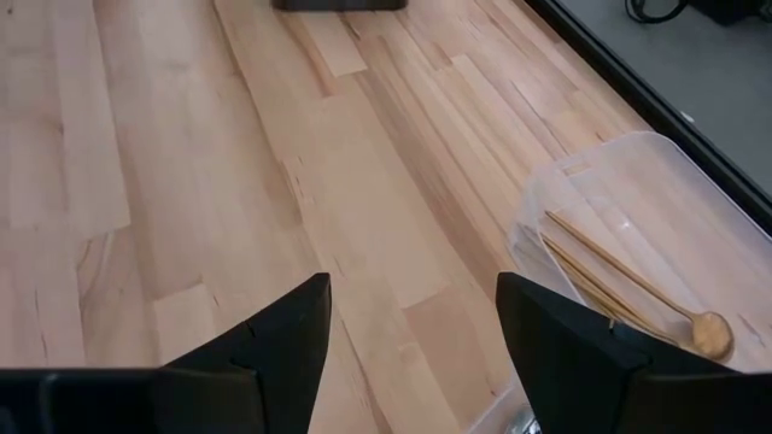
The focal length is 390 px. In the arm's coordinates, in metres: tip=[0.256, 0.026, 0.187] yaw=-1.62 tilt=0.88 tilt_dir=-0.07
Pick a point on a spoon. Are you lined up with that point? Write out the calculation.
Spoon: pixel (712, 335)
Where the gripper would land, going straight down: (390, 384)
Offset right in the image: about 0.252 m
Offset up in the image: about 0.034 m
Image right, in the arm's axes = (cos(yaw), sin(yaw)) = (cos(-1.62), sin(-1.62)) = (-0.049, -0.999)
Image up, in the arm's axes = (-sin(yaw), cos(yaw)) = (0.999, -0.049)
Move = offset right * image right + offset up * image up = 0.252 * (-0.049, -0.999) + 0.034 * (0.999, -0.049) = (0.022, -0.253) m
New position = tip + move = (0.256, 0.026) + (0.022, -0.253) = (0.278, -0.227) m
Distance to move = sqrt(0.022^2 + (-0.253)^2) = 0.254 m
Lined up (within 0.02 m)? 0.254 >= 0.02, so no
